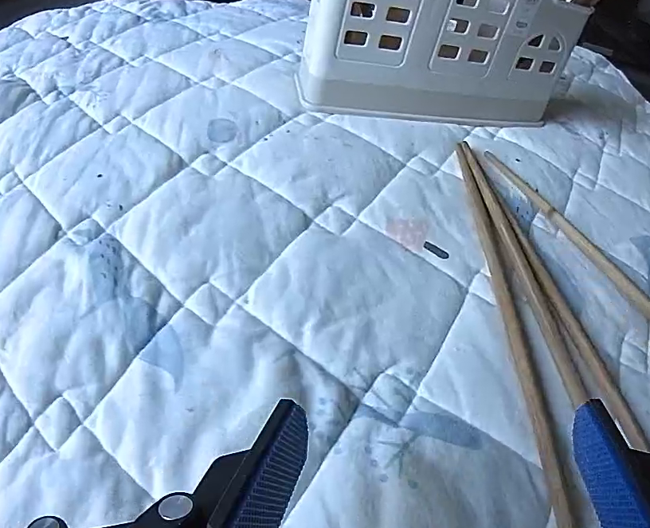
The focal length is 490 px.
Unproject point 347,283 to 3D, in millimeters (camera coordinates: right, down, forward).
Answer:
(10, 9, 213)

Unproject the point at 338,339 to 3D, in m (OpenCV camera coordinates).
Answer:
(0.005, 0.029, 0.191)

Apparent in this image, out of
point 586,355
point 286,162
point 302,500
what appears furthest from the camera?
point 286,162

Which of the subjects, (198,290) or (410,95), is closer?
(198,290)

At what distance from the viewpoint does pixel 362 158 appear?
28.3 cm

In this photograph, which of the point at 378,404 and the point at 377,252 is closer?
the point at 378,404

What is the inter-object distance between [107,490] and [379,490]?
0.09 m

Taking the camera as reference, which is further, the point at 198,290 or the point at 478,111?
the point at 478,111

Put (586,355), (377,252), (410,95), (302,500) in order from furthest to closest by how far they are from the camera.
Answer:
(410,95), (377,252), (586,355), (302,500)

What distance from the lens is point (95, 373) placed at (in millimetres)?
168

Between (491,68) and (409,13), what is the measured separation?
0.08 m

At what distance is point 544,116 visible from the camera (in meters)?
0.37

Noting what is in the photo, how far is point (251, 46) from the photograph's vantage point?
383mm

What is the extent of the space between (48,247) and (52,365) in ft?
0.22

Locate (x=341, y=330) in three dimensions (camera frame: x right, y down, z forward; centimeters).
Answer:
(0.6, 2.6, 19.4)

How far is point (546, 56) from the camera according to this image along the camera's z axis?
309 mm

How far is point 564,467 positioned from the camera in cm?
15.7

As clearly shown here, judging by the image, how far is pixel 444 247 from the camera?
0.24 meters

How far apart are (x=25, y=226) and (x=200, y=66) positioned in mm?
191

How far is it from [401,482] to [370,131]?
0.22 m

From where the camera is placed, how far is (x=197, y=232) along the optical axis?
0.23 meters

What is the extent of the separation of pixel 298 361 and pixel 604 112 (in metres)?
0.41

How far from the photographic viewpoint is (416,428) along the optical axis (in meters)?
0.17
